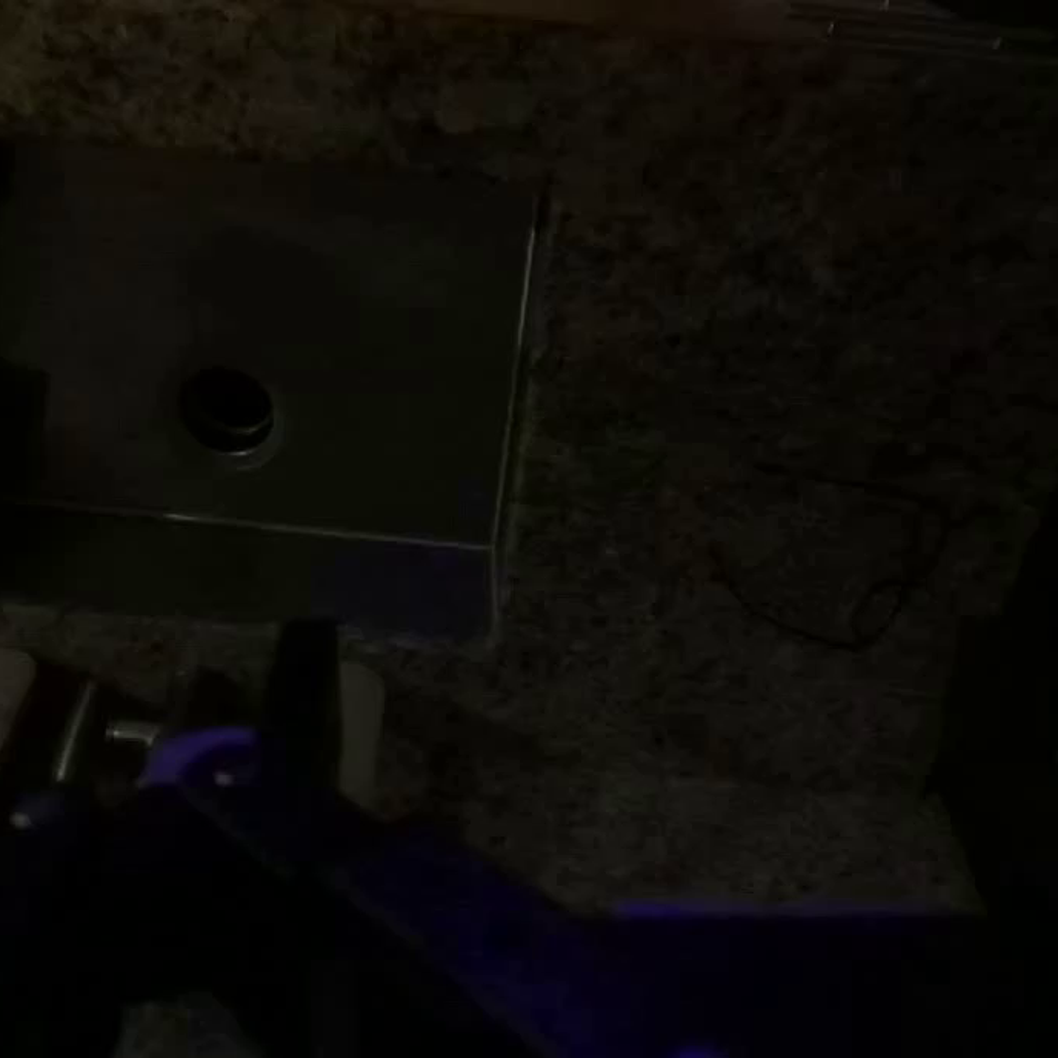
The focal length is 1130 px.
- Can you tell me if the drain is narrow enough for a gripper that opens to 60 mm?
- no
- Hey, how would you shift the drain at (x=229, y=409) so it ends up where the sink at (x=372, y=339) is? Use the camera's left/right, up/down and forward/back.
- 133 mm right; 54 mm up; 55 mm back
